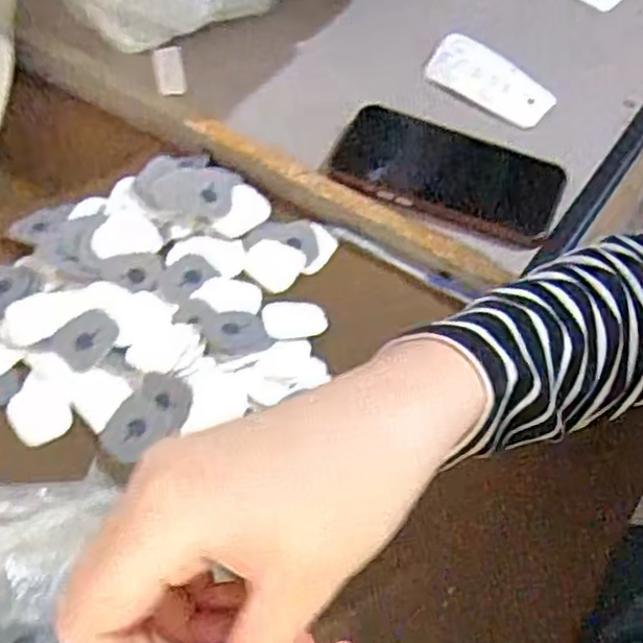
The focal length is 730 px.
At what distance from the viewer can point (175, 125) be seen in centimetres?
59.1

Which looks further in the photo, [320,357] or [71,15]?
[71,15]

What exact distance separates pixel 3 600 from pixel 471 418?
0.247 meters

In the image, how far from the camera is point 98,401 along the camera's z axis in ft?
1.522

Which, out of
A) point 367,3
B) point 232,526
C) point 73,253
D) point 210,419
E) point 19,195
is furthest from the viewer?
point 367,3

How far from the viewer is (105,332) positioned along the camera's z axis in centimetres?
48.7

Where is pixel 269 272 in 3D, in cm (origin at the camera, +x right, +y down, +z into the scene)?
(-3.2, -3.0, 52.0)

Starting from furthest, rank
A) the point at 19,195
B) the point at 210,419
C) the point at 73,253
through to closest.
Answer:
the point at 19,195 > the point at 73,253 > the point at 210,419

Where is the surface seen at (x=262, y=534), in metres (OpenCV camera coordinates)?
(-0.017, 0.062, 0.211)

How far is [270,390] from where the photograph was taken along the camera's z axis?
455mm

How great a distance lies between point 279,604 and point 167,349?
0.901 feet

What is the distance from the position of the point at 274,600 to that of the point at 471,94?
48.7cm

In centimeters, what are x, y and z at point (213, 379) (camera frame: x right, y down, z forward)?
(-6.2, 3.7, 45.4)

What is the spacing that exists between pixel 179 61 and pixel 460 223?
0.793 ft

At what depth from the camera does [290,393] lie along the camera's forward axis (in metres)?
0.456

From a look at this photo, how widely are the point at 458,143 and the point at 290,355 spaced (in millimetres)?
214

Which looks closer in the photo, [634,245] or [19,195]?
[634,245]

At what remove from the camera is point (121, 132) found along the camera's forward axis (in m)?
0.620

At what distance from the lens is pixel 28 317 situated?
0.500m

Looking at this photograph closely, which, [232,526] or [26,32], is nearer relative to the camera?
[232,526]

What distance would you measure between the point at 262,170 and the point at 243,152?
0.018 meters

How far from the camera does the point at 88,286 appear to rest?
515 mm

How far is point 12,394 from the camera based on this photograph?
473 mm
